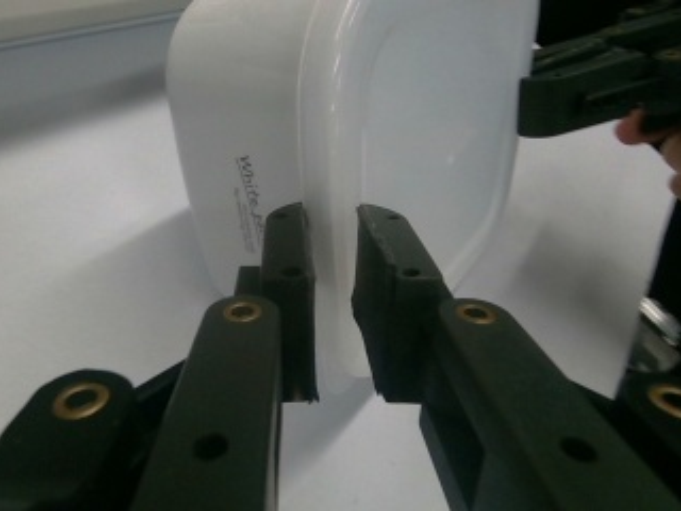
<question>how far is the spot at pixel (294, 305) from the spot at pixel (160, 90) in real life</question>
<answer>170 millimetres</answer>
<question>Compared with the spot at pixel (294, 305), is the spot at pixel (660, 37) closer to the camera?</question>
<answer>Nope</answer>
<question>is the spot at pixel (407, 156) nearer to camera compared to the spot at pixel (622, 205)</question>
<answer>Yep</answer>
<question>Now determine: the spot at pixel (160, 90) or the spot at pixel (656, 58), which is farther from the camera?</question>
<answer>The spot at pixel (160, 90)</answer>
<question>How far is the spot at pixel (373, 480) from me, looking through this camera?</question>
<answer>163 millimetres</answer>
